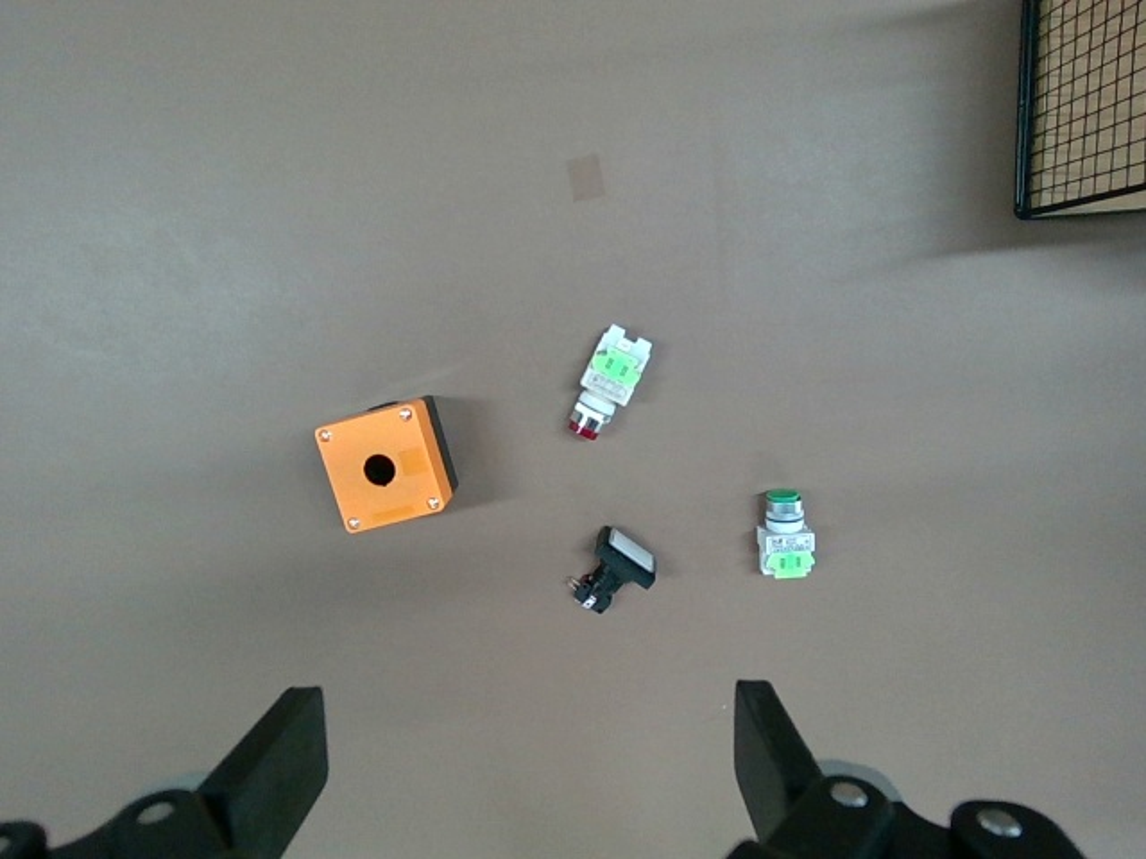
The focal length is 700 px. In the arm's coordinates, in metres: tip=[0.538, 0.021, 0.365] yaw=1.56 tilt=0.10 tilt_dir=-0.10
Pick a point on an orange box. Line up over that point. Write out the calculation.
Orange box: at (387, 464)
Going straight down, the gripper lands at: (569, 429)
Gap right in the image ≈ -0.125 m
Gap up in the image ≈ -0.012 m
Image right, in the arm's axes = (cos(yaw), sin(yaw)) = (cos(1.56), sin(1.56)) = (0.011, 1.000)
Image up, in the arm's axes = (-sin(yaw), cos(yaw)) = (-1.000, 0.011)
Move = gap right × image right + gap up × image up = -0.125 × (0.011, 1.000) + (-0.012) × (-1.000, 0.011) = (0.011, -0.125) m
Target = tip + move = (0.538, 0.021) + (0.011, -0.125) = (0.549, -0.104) m
Distance to move = √(0.011² + (-0.125)²) = 0.125 m
Lined up already (within 0.02 m)? 0.125 ≥ 0.02, so no
